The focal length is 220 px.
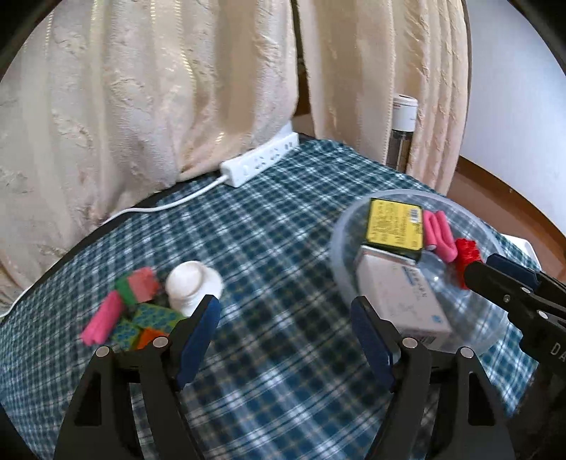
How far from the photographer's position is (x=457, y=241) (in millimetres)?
201

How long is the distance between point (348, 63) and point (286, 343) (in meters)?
0.554

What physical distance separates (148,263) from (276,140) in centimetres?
31.5

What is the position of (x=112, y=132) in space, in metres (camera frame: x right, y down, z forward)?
(-0.259, -0.163, 0.222)

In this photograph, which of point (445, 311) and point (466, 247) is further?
point (466, 247)

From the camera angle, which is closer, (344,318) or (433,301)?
(433,301)

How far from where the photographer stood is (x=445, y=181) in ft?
3.602

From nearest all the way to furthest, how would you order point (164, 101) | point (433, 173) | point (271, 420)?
point (271, 420)
point (164, 101)
point (433, 173)

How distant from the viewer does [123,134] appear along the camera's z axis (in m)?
0.234

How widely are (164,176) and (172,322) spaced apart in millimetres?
275

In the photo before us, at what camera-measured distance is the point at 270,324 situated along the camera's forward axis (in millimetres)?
188

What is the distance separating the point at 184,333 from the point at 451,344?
0.218m

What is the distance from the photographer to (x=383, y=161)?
51.9 centimetres

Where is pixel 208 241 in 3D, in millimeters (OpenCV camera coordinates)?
(-100, 2, 276)

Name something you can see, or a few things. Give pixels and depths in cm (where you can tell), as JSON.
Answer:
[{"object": "red studded brick", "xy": [467, 253], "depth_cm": 18.3}, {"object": "clear plastic bowl", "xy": [341, 226]}, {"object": "white cap", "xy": [193, 283], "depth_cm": 20.7}, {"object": "red-green block", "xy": [140, 283], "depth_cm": 19.5}, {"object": "pink folded strip", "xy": [439, 235], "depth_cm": 21.5}, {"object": "white box", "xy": [400, 293], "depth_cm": 14.2}]

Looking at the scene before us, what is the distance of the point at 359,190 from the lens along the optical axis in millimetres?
319

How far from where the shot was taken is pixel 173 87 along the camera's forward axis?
0.256 metres

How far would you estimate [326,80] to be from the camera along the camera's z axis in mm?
428
